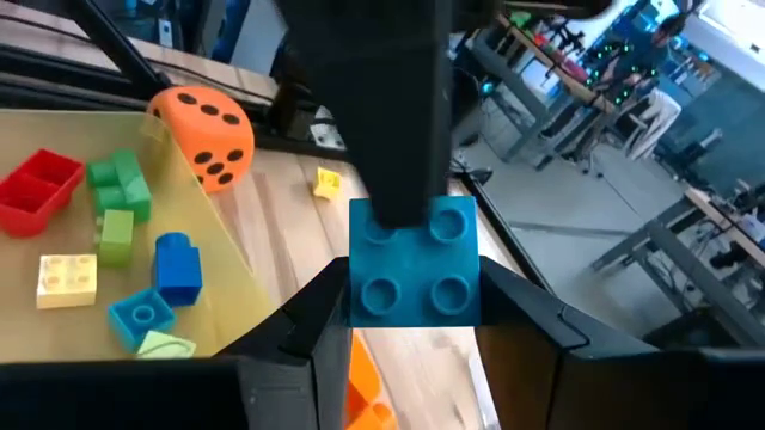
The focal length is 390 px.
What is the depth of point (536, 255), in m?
2.70
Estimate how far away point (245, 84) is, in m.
0.59
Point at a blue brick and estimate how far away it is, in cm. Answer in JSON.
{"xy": [415, 290], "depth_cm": 9.0}
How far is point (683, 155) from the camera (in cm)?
458.3
